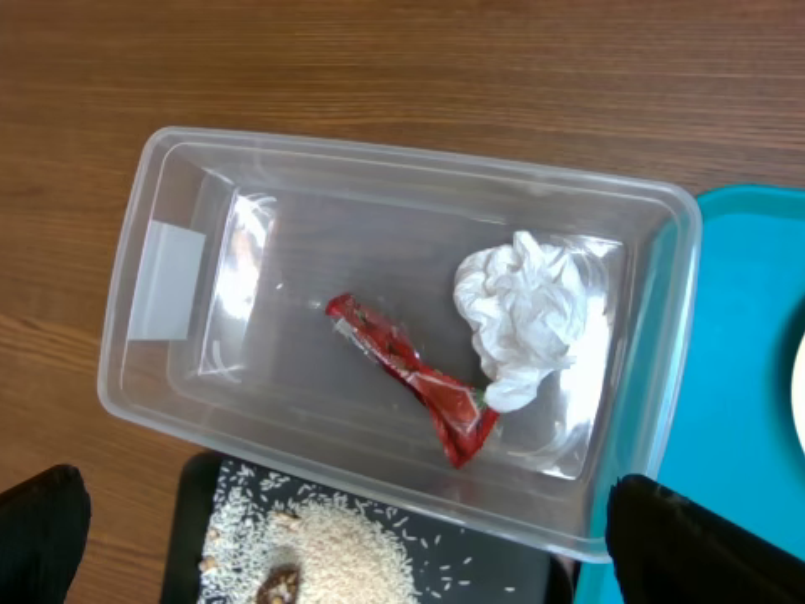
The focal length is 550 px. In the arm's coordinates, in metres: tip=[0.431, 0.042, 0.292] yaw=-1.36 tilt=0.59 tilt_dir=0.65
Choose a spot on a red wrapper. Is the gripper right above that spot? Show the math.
Red wrapper: pixel (462, 418)
Spot straight below the gripper: (462, 385)
Gap right in the image ≈ 0.000 m
Gap up in the image ≈ -0.021 m
Image right, in the arm's axes = (cos(yaw), sin(yaw)) = (cos(-1.36), sin(-1.36)) = (0.209, -0.978)
Image up, in the arm's axes = (-sin(yaw), cos(yaw)) = (0.978, 0.209)
Move = gap right × image right + gap up × image up = 0.000 × (0.209, -0.978) + (-0.021) × (0.978, 0.209) = (-0.021, -0.004) m
Goal = tip + move = (0.431, 0.042) + (-0.021, -0.004) = (0.410, 0.038) m
Length of the move = √((-0.021)² + (-0.004)²) = 0.021 m
Lined up (within 0.02 m)? 0.021 ≥ 0.02, so no
